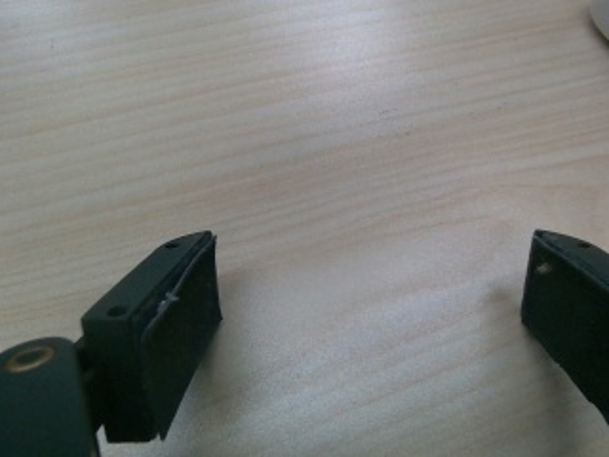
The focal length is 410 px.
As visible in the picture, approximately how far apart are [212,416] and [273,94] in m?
0.100

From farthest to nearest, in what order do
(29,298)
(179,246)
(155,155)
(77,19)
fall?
(77,19), (155,155), (29,298), (179,246)

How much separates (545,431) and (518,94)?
104 millimetres

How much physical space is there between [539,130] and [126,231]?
0.423 ft

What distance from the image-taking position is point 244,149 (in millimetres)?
129

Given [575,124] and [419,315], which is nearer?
[419,315]

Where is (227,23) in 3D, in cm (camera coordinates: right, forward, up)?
(-2.9, 16.1, 7.9)

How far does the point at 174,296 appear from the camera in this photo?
7.1 centimetres

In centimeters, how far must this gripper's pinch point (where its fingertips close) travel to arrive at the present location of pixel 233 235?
3.7

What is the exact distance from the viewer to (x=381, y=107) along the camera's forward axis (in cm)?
13.5

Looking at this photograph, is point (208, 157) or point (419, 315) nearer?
point (419, 315)

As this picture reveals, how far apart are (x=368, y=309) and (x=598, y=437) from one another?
0.188ft

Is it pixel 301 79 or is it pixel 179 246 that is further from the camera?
pixel 301 79

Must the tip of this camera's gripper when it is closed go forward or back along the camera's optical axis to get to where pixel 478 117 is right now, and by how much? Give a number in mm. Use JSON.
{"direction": "forward", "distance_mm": 19}

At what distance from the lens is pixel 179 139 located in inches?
5.22

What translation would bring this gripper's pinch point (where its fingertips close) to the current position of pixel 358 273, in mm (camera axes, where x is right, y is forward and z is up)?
(-3, -5, -4)

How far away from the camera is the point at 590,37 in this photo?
14.8 cm

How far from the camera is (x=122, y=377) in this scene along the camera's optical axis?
0.206 ft

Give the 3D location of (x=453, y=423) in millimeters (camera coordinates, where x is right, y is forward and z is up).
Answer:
(33, 89, -43)

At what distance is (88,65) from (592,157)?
173 millimetres

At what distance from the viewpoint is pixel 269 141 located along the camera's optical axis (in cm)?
13.0

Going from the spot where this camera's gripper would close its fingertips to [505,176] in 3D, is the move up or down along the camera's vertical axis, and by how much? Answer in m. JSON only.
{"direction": "up", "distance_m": 0.023}

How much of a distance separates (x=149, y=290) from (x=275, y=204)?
56 millimetres

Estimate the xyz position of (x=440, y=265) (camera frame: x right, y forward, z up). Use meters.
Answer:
(0.036, 0.107, -0.010)

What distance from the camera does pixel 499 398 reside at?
0.298 feet

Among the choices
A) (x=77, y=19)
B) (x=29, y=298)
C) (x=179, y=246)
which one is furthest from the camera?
(x=77, y=19)

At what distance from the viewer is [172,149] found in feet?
0.429
